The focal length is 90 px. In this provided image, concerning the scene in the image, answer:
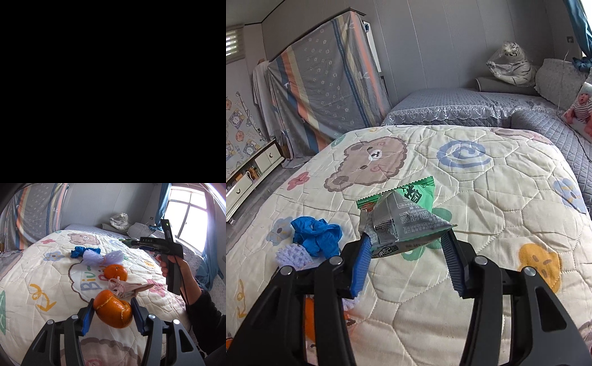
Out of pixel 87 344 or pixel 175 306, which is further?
pixel 175 306

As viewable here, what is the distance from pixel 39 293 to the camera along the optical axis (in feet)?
0.424

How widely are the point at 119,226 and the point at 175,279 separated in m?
2.182

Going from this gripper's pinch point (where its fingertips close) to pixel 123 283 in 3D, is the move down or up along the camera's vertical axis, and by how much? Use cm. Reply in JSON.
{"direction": "up", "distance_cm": 2.4}

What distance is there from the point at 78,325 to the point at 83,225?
87.57 inches

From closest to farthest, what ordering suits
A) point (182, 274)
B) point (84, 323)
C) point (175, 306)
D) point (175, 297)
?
1. point (84, 323)
2. point (182, 274)
3. point (175, 306)
4. point (175, 297)

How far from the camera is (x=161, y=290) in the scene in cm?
26.4

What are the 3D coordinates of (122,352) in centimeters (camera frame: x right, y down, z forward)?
(1.4, 11.2, 9.6)

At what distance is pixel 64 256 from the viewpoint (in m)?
0.261

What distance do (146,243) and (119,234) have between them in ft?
5.918

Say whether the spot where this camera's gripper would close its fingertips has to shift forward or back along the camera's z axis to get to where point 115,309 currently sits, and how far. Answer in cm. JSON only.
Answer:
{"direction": "back", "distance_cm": 3.7}

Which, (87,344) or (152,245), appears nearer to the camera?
(87,344)

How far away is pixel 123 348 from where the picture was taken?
0.334 feet

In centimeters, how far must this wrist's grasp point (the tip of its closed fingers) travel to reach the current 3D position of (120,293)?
5.3

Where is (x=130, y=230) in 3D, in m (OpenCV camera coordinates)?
(0.468, -1.262, 1.994)

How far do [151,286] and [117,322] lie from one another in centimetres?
12.2

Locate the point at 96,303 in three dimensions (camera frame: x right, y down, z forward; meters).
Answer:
(-0.020, 0.030, 0.100)

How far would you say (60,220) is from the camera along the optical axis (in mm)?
1287

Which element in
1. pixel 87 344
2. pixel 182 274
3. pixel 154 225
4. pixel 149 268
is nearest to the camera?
pixel 87 344

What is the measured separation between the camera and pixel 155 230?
1.482 metres

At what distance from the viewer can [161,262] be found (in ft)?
0.732

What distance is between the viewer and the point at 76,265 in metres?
0.237

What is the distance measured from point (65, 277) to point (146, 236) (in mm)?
1852

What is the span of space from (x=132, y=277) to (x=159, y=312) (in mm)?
141

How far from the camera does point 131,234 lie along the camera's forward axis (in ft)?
6.425

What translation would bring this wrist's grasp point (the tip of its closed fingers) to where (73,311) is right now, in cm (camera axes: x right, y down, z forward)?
(-6.8, 2.2, 0.2)

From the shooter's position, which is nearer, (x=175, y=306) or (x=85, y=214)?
(x=175, y=306)
